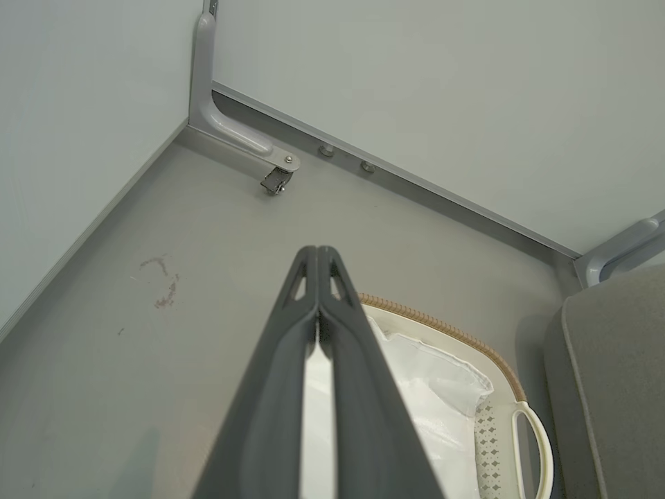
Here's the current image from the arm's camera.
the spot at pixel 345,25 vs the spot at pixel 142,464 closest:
the spot at pixel 142,464
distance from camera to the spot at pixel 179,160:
600 mm
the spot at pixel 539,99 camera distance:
573 mm
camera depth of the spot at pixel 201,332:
460 mm
